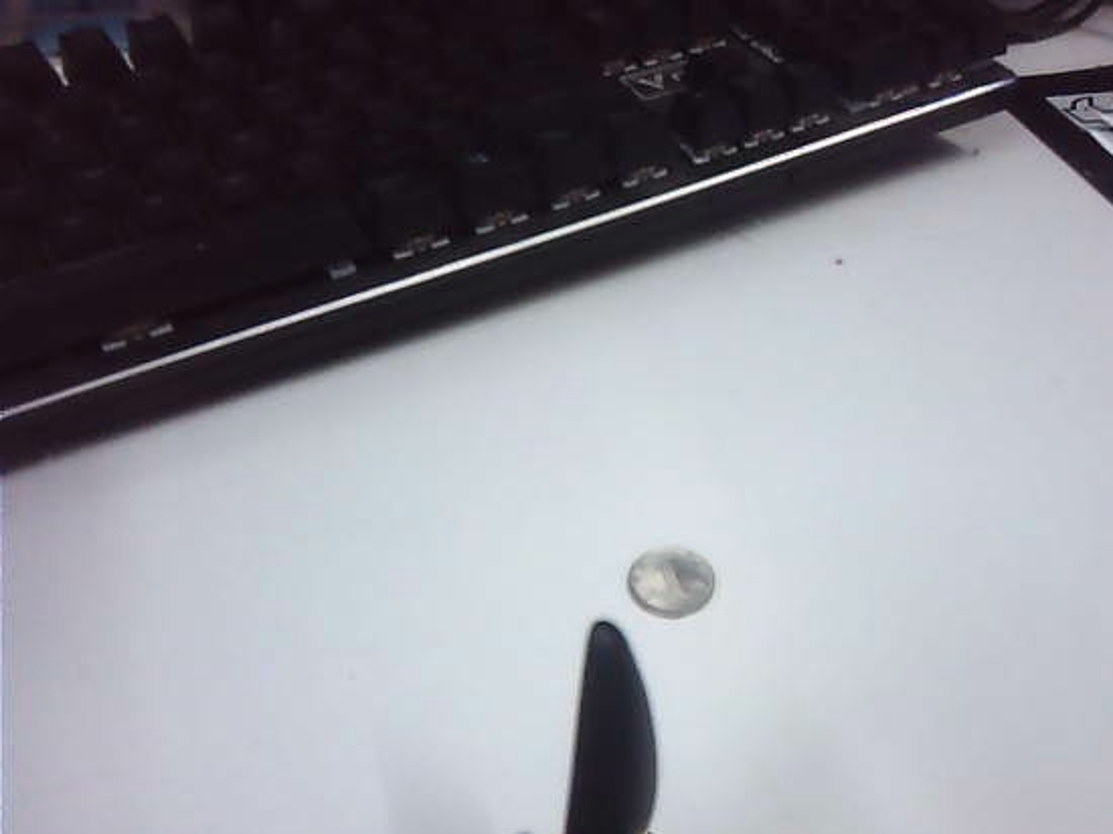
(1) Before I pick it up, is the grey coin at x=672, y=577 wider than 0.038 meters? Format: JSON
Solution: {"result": false}
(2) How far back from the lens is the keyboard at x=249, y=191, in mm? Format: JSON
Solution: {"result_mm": 228}
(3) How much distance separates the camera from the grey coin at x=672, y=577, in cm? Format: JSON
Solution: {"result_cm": 20.0}
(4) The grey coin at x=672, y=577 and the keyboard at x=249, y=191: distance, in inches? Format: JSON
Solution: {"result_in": 5.6}
